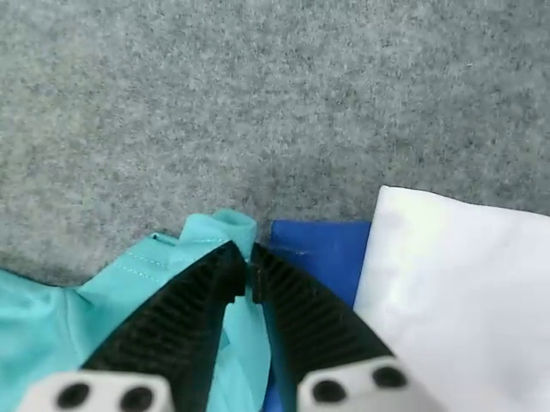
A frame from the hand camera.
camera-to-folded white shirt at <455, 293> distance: 153mm
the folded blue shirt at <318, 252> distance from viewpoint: 167mm
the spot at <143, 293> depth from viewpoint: 155mm
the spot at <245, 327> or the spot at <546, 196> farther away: the spot at <546, 196>
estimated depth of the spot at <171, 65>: 172mm
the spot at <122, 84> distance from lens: 171mm
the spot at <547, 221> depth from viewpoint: 152mm
